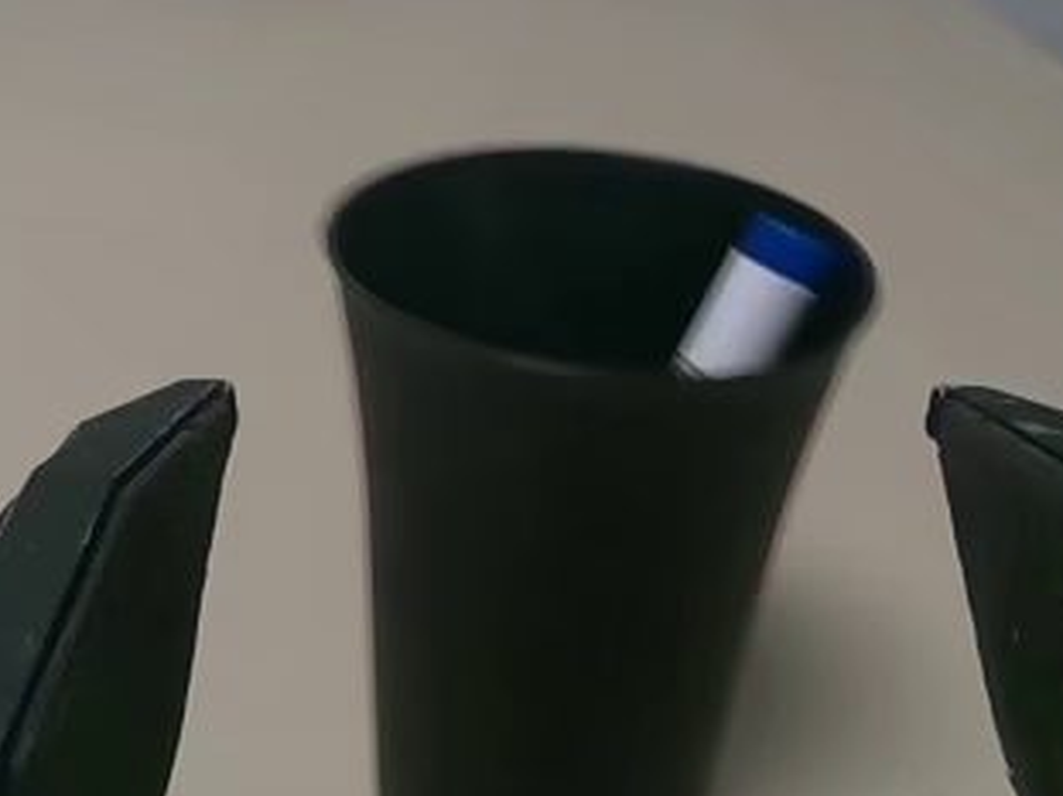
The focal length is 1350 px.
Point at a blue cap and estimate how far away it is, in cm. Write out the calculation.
Location: (784, 247)
Endpoints: (747, 229), (830, 270)
Span in the image = sqrt((830 - 747)^2 + (270 - 229)^2) = 93 px
True span ≈ 1.5 cm
Distance = focal length * true span / span in the image = 1350 * 1.5 / 93 = 21.8 cm
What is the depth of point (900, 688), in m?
0.29
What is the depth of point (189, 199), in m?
0.51
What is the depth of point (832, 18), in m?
0.81
